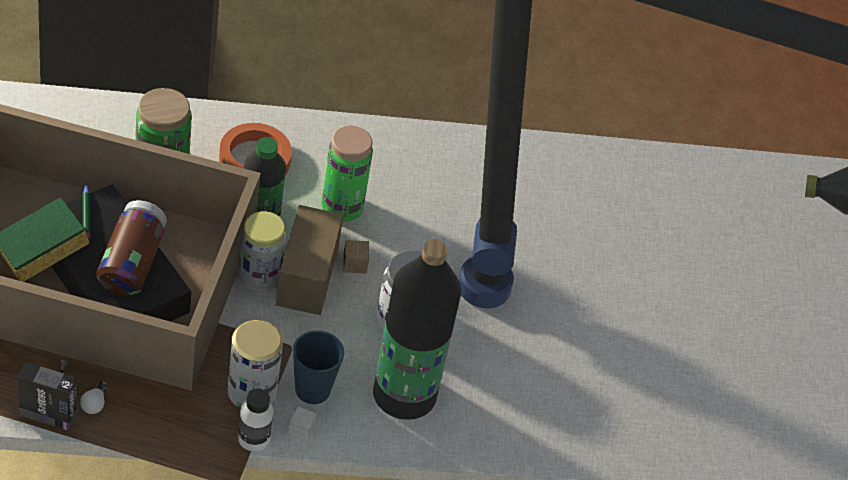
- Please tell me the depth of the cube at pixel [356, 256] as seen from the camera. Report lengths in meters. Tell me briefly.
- It's roughly 2.79 m from the lens.
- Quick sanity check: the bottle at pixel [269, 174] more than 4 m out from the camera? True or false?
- False
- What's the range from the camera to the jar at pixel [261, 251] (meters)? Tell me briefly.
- It's roughly 2.70 m from the lens.
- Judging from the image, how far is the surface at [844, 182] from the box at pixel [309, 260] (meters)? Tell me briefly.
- Looks like 0.73 m.
